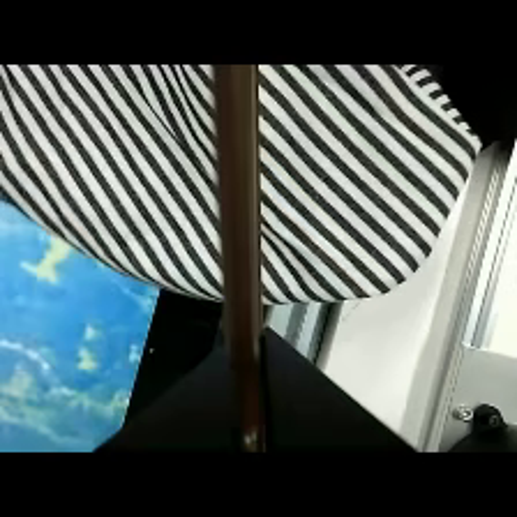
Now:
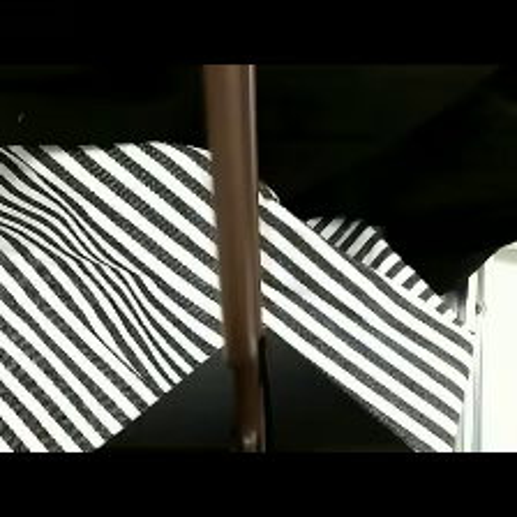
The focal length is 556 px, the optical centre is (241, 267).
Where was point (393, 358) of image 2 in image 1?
[396, 149]
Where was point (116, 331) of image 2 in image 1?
[164, 101]
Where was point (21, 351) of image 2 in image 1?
[88, 108]
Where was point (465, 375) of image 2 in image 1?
[462, 175]
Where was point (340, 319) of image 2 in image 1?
[354, 107]
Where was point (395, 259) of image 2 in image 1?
[424, 73]
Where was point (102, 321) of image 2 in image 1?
[154, 92]
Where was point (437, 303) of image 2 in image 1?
[453, 114]
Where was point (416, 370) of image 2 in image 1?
[415, 162]
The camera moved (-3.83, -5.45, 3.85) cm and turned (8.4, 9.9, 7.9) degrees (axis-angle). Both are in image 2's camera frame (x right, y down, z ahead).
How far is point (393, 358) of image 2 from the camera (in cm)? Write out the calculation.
Same point in image 1: (396, 149)
Lens distortion: small
With the camera's turn undone = (396, 149) rotated by (-8.4, -9.9, -7.9) degrees = (283, 222)
Parallax in y = 222 - 358 = -136 px
Pixels from centre = 222 - 267 = -45 px
Depth = (focal length * move down - pixels from centre * move ahead) / parallax = (556 * (-5.45) - (-45) * 3.85) / (-136) = (-3030.2 - (-173.25)) / (-136) = -2856.95 / (-136) = 21.0 cm
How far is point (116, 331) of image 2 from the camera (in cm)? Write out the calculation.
Same point in image 1: (164, 101)
Lens distortion: small
With the camera's turn undone = (164, 101) rotated by (-8.4, -9.9, -7.9) degrees = (50, 200)
Parallax in y = 200 - 331 = -131 px
Pixels from centre = 200 - 267 = -67 px
Depth = (focal length * move down - pixels from centre * move ahead) / parallax = (556 * (-5.45) - (-67) * 3.85) / (-131) = (-3030.2 - (-257.95)) / (-131) = -2772.25 / (-131) = 21.2 cm
